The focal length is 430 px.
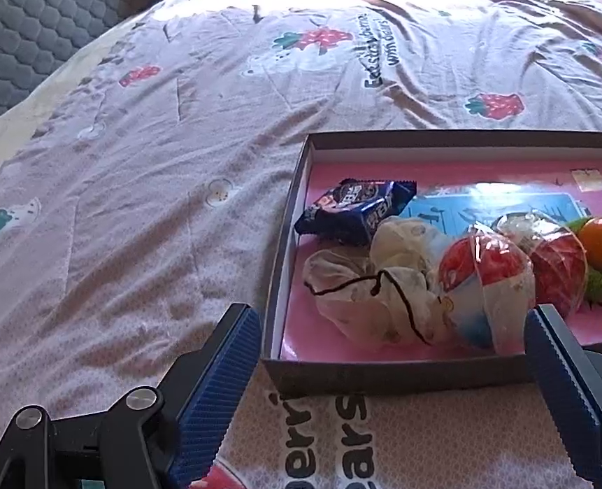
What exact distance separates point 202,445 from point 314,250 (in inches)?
9.24

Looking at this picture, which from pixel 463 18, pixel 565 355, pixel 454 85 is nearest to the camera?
pixel 565 355

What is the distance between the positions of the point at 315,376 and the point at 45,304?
0.223 metres

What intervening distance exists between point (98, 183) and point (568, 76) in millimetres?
582

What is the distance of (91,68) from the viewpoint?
0.631 metres

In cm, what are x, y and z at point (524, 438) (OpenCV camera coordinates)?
(11.1, 10.6, 18.9)

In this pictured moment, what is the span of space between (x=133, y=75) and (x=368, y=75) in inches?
13.55

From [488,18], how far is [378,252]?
57.5 cm

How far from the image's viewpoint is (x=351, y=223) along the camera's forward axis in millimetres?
280

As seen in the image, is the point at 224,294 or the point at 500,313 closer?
the point at 500,313

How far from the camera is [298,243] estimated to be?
319 millimetres

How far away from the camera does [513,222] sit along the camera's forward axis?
0.235m

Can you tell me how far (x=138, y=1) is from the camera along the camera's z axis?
0.970 metres

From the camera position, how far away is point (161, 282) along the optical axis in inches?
12.08

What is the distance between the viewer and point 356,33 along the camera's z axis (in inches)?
23.21

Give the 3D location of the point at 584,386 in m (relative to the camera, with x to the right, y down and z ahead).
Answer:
(0.055, 0.031, 0.071)

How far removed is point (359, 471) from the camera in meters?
0.197

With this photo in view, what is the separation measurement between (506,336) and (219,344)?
0.513 ft

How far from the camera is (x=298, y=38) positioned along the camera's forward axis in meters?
0.594

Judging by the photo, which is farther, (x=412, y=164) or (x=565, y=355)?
(x=412, y=164)

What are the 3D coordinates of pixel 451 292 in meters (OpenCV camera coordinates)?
(0.075, 0.025, 0.210)

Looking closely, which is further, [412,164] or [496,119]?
[496,119]

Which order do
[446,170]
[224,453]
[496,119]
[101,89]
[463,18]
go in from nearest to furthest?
[224,453] → [446,170] → [496,119] → [101,89] → [463,18]
